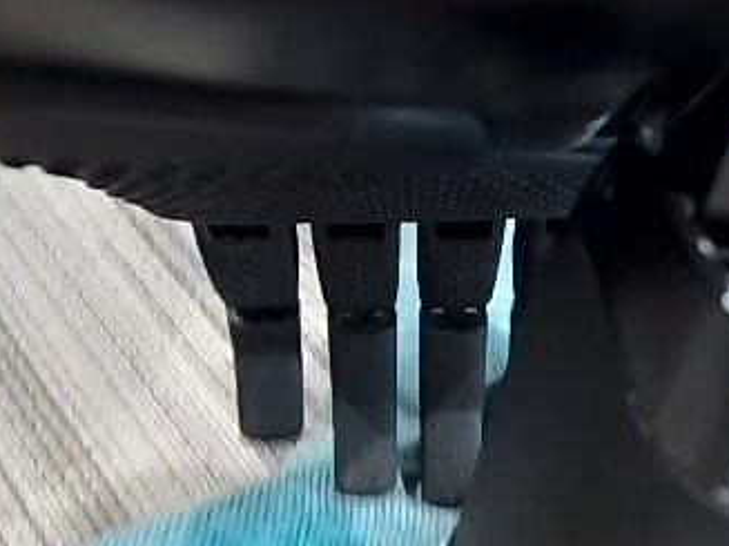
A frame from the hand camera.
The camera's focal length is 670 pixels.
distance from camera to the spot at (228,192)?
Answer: 8.5 centimetres
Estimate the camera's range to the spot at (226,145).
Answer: 6.6 centimetres
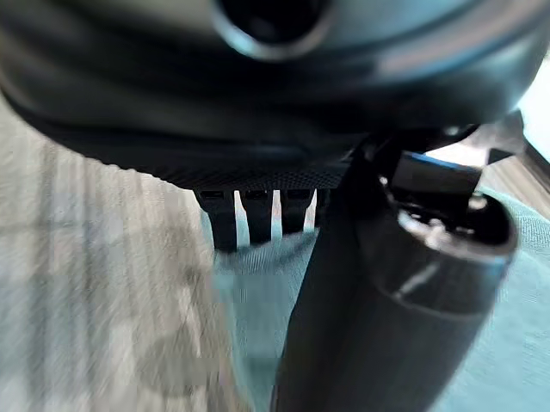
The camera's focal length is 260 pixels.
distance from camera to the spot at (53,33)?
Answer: 4.5 centimetres
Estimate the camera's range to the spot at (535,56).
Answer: 4.4 centimetres
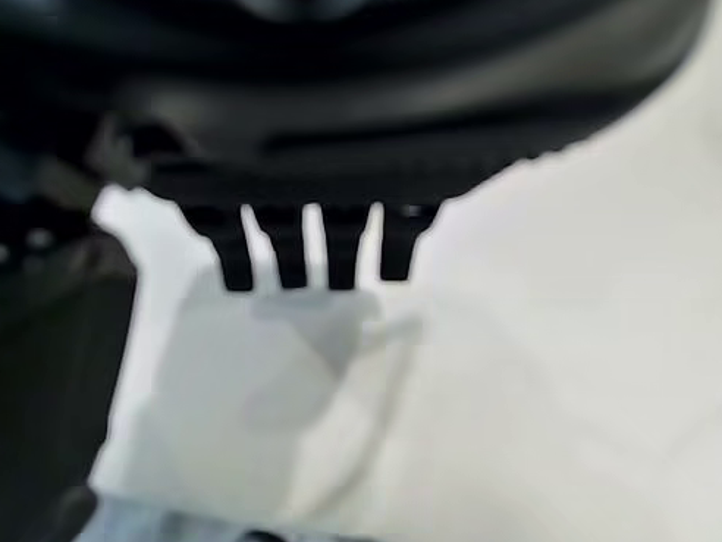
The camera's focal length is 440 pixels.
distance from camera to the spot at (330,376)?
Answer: 22.0 centimetres
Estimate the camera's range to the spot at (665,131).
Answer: 30.5 centimetres
